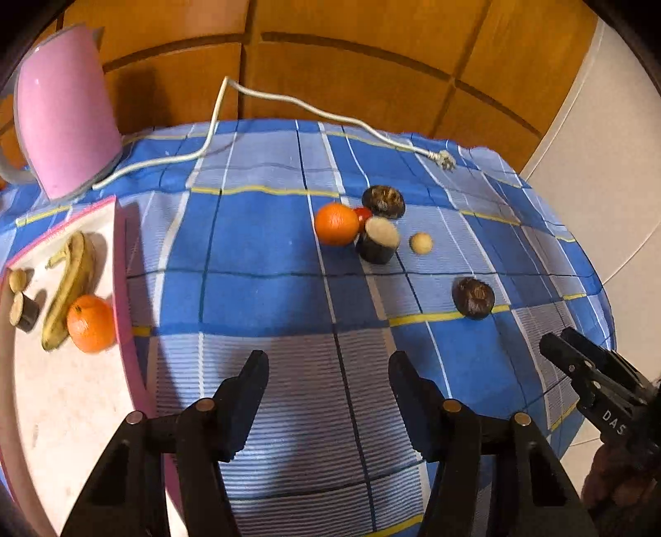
Which is further off, the spot at pixel (322, 486) or the spot at pixel (422, 184)?
(a) the spot at pixel (422, 184)
(b) the spot at pixel (322, 486)
(a) the spot at pixel (422, 184)
Would you say the spot at pixel (302, 170) or the spot at pixel (224, 273) is farther from the camera?
(a) the spot at pixel (224, 273)
(b) the spot at pixel (302, 170)
(b) the spot at pixel (302, 170)
What depth would a depth sensor at the camera report for the spot at pixel (273, 400)?
(a) 22.6 cm
(b) 14.2 cm
(b) 14.2 cm
Depth to the spot at pixel (424, 492), please.
(a) 22.9 cm
(b) 43.6 cm
(c) 12.0 cm
(c) 12.0 cm
